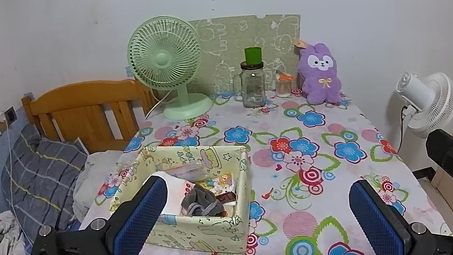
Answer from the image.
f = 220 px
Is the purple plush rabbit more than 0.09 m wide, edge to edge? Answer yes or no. Yes
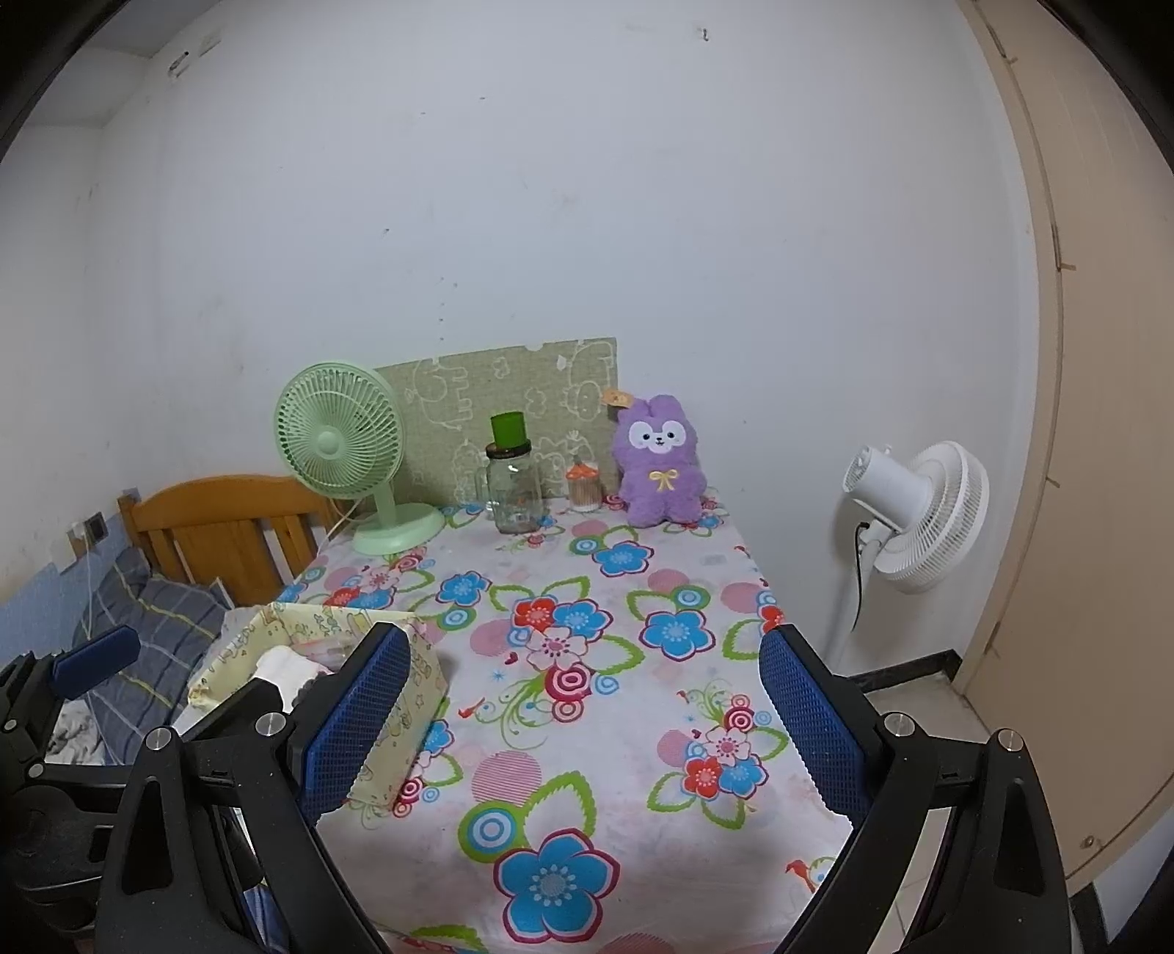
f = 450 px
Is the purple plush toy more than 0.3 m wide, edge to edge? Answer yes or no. No
